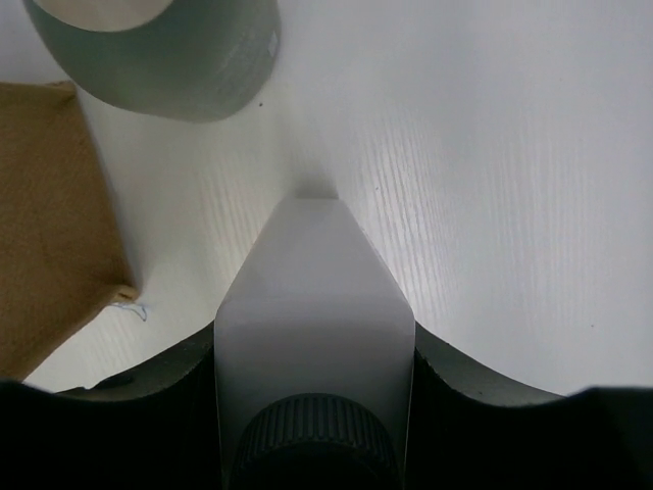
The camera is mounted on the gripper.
The Euclidean distance from the surface at (358, 120) to the surface at (242, 234) measures 10.2 centimeters.
The surface at (242, 234) is farther from the camera than the surface at (261, 403) by 17.1 centimeters.
Of the surface at (555, 323) and the surface at (274, 459), the one farther from the camera is the surface at (555, 323).
The surface at (191, 326) sits 27.4 centimeters from the camera.
